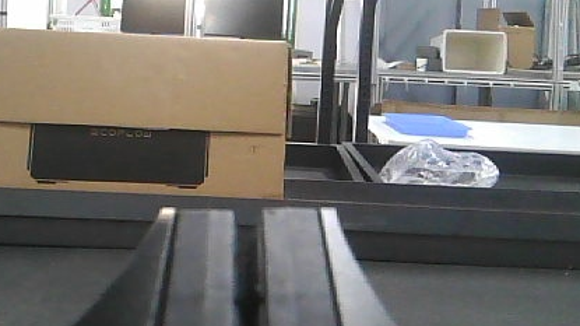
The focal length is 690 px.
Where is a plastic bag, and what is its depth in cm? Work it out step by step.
Position in the image: (425, 164)
Edges: (388, 161), (495, 165)
Size in pixels = sqrt((495 - 388)^2 + (165 - 161)^2) = 107 px
Real size ≈ 26.3 cm
Depth = focal length * real size / size in pixels = 690 * 26.3 / 107 = 169.6 cm
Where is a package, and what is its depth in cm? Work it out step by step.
Position in the image: (52, 109)
Edges: (114, 190), (120, 35)
Size in pixels = sqrt((120 - 114)^2 + (190 - 35)^2) = 155 px
Real size ≈ 21.8 cm
Depth = focal length * real size / size in pixels = 690 * 21.8 / 155 = 97.0 cm
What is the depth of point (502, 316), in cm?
79.2
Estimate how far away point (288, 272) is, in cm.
9.2
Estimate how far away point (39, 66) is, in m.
0.959
